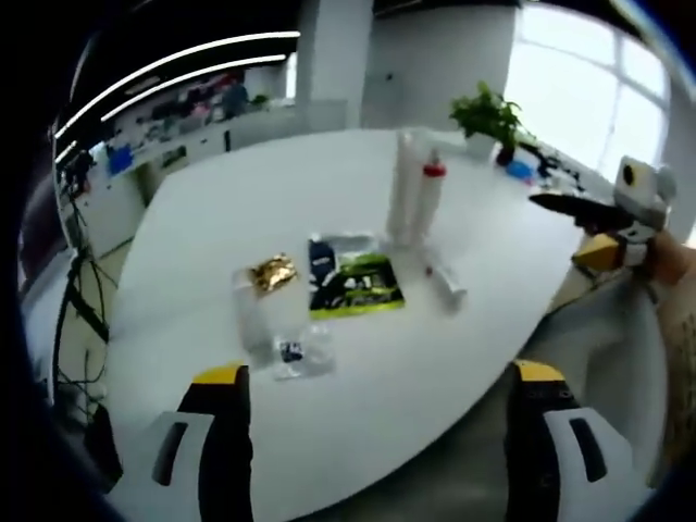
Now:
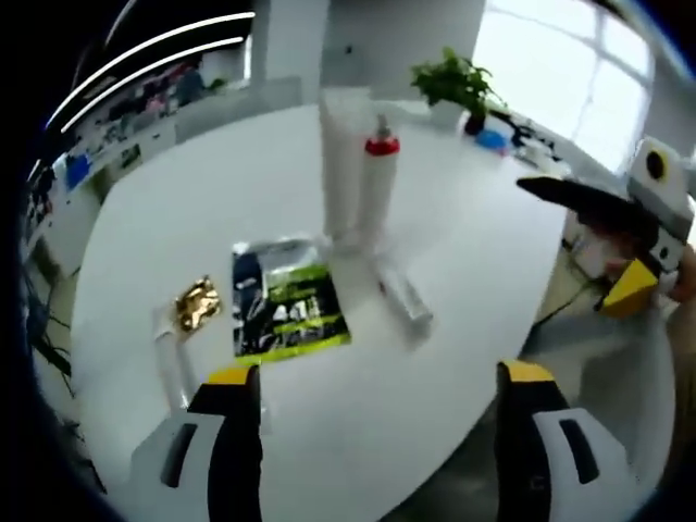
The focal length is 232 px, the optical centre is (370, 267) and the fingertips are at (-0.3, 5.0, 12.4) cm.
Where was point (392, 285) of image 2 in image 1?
[438, 269]
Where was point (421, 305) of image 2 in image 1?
[459, 283]
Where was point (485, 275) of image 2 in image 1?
[509, 273]
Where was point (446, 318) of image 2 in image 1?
[478, 297]
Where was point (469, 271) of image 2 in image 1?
[496, 268]
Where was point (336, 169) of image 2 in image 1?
[403, 182]
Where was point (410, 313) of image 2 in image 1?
[451, 288]
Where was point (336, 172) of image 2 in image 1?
[403, 184]
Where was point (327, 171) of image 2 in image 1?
[397, 183]
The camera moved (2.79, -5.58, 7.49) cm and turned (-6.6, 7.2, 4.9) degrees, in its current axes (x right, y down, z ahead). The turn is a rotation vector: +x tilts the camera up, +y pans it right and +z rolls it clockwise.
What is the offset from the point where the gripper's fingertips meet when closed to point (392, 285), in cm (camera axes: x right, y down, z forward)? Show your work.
Match in image 1: (438, 269)
Lens distortion: small
Without the rotation = (438, 269) rotated by (6.6, -7.2, -4.9) degrees = (406, 238)
Shift in y = 238 - 285 = -47 px
Pixels from centre = 238 - 267 = -29 px
Depth = (focal length * move down - pixels from centre * move ahead) / shift = (232 * (-5.58) - (-29) * 7.49) / (-47) = (-1294.56 - (-217.21)) / (-47) = -1077.35 / (-47) = 22.9 cm
Right of the camera = (x - centre x) * depth / focal length = (392 - 370) * 22.9 / 232 = 2.2 cm
Down from the camera = (y - centre y) * depth / focal length = (285 - 267) * 22.9 / 232 = 1.8 cm
Offset = (right, down, depth) - fingertips = (2.2, 1.8, 22.9) - (-0.3, 5.0, 12.4) = (2.5, -3.2, 10.5) cm
Would closing now pinch that exact spot? no
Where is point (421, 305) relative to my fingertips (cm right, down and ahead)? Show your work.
Match in image 1: (459, 283)
Lens distortion: small
Without the rotation = (459, 283) rotated by (6.6, -7.2, -4.9) degrees = (427, 250)
Shift in y = 250 - 305 = -55 px
Pixels from centre = 250 - 267 = -17 px
Depth = (focal length * move down - pixels from centre * move ahead) / shift = (232 * (-5.58) - (-17) * 7.49) / (-55) = (-1294.56 - (-127.33)) / (-55) = -1167.23 / (-55) = 21.2 cm
Right of the camera = (x - centre x) * depth / focal length = (421 - 370) * 21.2 / 232 = 4.7 cm
Down from the camera = (y - centre y) * depth / focal length = (305 - 267) * 21.2 / 232 = 3.5 cm
Offset = (right, down, depth) - fingertips = (4.7, 3.5, 21.2) - (-0.3, 5.0, 12.4) = (5.0, -1.5, 8.8) cm
Would closing now pinch that exact spot? no
